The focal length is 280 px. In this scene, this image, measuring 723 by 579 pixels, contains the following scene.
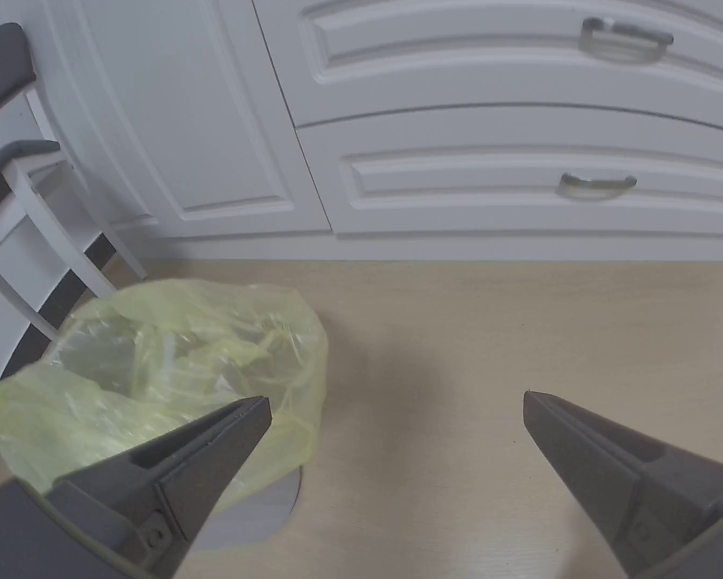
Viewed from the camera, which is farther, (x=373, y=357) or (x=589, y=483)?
(x=373, y=357)

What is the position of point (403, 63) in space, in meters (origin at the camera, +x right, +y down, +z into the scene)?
(0.039, -0.235, 0.232)

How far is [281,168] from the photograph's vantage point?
0.385 m

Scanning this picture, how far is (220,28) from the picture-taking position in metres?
0.231

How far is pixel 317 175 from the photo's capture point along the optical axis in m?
0.377

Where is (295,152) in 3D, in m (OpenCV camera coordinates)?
(-0.096, -0.189, 0.357)

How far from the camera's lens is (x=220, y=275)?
60.9 centimetres

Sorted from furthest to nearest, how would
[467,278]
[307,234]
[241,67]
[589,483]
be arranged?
1. [307,234]
2. [467,278]
3. [241,67]
4. [589,483]

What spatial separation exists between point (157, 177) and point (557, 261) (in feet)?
2.513

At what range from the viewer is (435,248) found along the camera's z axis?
0.449 metres

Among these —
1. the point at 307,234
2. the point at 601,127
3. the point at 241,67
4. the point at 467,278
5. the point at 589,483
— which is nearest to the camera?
the point at 589,483

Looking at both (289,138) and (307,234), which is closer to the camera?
(289,138)

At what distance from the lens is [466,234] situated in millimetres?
404

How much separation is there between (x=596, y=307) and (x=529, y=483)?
0.895ft

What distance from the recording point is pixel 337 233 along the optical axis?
1.564 feet

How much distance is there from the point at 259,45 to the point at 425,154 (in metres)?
0.246

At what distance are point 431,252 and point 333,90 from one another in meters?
0.293

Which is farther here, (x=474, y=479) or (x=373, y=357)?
(x=373, y=357)

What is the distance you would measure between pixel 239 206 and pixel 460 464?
52.0cm

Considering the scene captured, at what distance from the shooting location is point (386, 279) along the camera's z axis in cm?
48.1

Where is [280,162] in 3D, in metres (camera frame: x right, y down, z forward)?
(-0.123, -0.183, 0.378)

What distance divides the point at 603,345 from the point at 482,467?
0.236m

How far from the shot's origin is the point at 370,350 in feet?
1.318
